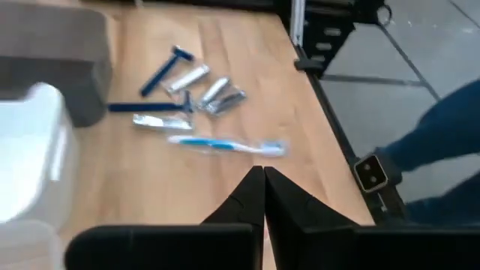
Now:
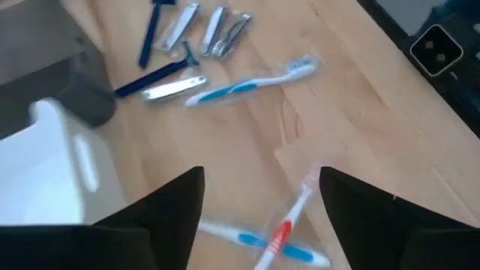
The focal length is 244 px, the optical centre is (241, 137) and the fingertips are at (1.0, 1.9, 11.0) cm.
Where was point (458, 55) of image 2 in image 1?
[384, 181]
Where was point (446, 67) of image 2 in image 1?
[375, 187]
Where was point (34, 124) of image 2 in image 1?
[28, 100]
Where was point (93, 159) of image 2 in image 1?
[64, 153]
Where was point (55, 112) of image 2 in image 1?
[57, 99]
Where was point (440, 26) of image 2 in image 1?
[376, 157]
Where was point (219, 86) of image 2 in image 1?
[202, 136]
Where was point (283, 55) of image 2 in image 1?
[261, 133]
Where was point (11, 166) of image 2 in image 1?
out of view
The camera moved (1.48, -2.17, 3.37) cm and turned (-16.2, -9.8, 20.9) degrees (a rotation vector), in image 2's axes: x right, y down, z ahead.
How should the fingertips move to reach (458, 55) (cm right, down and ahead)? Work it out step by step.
Match in image 1: (384, 181)
Lens distortion: small
With the camera's turn undone = (384, 181) rotated by (16.2, 9.8, -20.9) degrees = (444, 43)
Disparity in x = 444 - 458 = -14 px
Pixels from centre = 444 - 241 = 203 px
Depth = (focal length · move right - pixels from centre · move ahead) / disparity = (244 · 1.48 - 203 · 3.37) / (-14) = (361.12 - 684.11) / (-14) = -322.99 / (-14) = 23.1 cm
Right of the camera ≈ 20.8 cm
Down from the camera ≈ -7.9 cm
Offset = (right, down, depth) - fingertips = (20.8, -7.9, 23.1) - (1.0, 1.9, 11.0) = (19.8, -9.8, 12.1) cm
Would closing now pinch that exact spot? no
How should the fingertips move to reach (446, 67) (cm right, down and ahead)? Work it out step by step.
Match in image 1: (375, 187)
Lens distortion: small, but there's too little parallax to triangulate reliably
Estimated depth ≈ 23.5 cm
Right of the camera ≈ 20.0 cm
Down from the camera ≈ -6.9 cm
Offset = (right, down, depth) - fingertips = (20.0, -6.9, 23.5) - (1.0, 1.9, 11.0) = (19.0, -8.8, 12.5) cm
Would closing now pinch that exact spot? no
